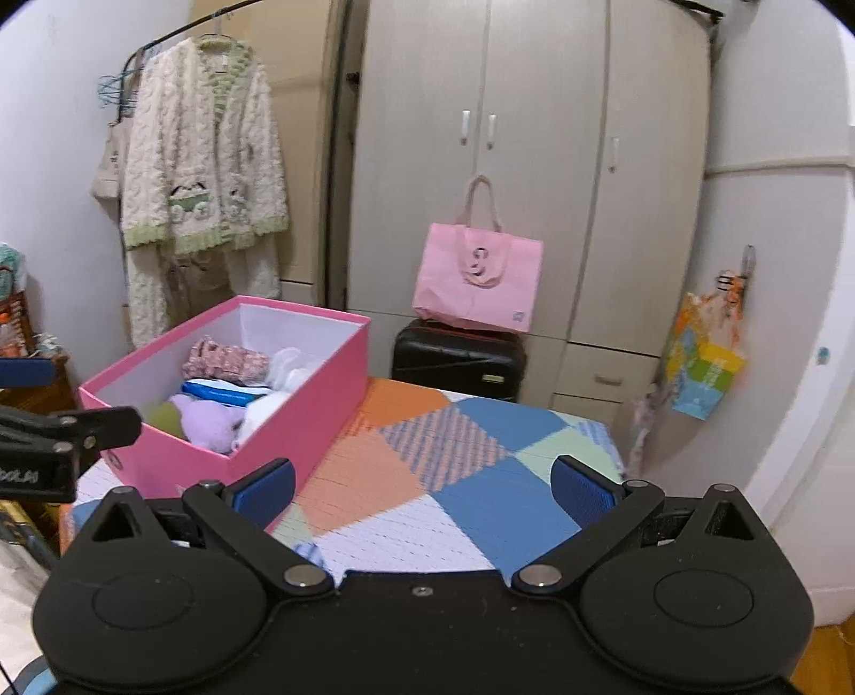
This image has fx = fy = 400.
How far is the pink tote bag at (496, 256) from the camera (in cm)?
109.0
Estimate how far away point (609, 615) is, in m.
0.042
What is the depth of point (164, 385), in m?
0.401
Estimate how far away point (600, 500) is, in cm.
9.5
